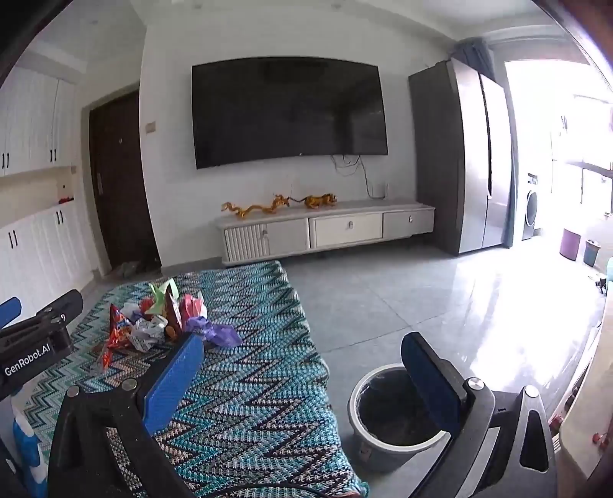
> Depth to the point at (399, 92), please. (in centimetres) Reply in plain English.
The depth of the point at (399, 92) is 164 cm.
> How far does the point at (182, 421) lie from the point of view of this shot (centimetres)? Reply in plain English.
The point at (182, 421) sits 22 cm from the camera.
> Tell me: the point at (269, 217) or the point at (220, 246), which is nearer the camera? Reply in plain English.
Weighing the point at (269, 217) against the point at (220, 246) for camera distance, the nearer is the point at (269, 217).
